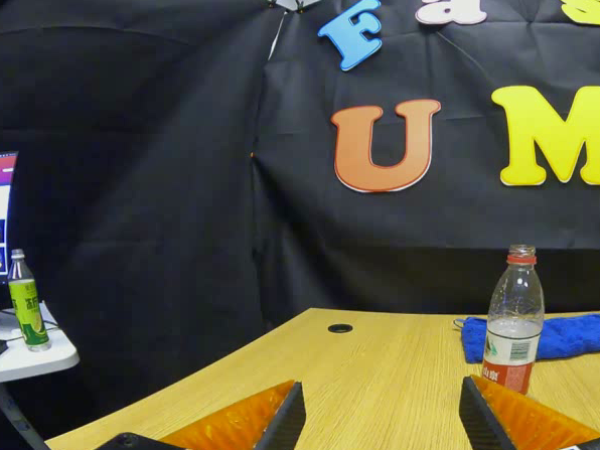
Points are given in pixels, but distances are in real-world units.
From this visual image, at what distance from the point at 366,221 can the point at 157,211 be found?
1.796 ft

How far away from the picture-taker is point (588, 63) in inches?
18.97

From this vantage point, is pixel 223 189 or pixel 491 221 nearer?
pixel 491 221

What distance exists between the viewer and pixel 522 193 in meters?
0.581

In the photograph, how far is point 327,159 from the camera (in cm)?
83.6

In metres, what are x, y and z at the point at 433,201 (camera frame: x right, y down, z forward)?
(0.299, -0.064, 0.684)

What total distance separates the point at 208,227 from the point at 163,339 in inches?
14.47

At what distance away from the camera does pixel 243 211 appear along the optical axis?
0.957m

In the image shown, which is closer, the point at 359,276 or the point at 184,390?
the point at 184,390

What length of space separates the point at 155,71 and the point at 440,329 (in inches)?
42.73

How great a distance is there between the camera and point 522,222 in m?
0.576

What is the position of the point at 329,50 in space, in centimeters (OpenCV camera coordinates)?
(5.3, -64.4, 91.0)

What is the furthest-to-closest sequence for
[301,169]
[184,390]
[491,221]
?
[301,169]
[491,221]
[184,390]

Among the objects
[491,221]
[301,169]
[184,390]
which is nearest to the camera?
[184,390]

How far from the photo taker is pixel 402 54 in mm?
760

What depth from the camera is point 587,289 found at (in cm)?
49.9

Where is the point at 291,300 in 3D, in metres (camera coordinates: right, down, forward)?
(-0.031, 0.245, 0.912)

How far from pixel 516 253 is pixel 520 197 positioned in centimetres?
43.4

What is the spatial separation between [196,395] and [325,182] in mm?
636

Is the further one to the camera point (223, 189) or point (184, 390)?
point (223, 189)

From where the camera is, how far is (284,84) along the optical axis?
96.5 centimetres

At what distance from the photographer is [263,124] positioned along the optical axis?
97.1 centimetres

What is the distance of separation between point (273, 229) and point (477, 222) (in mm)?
556
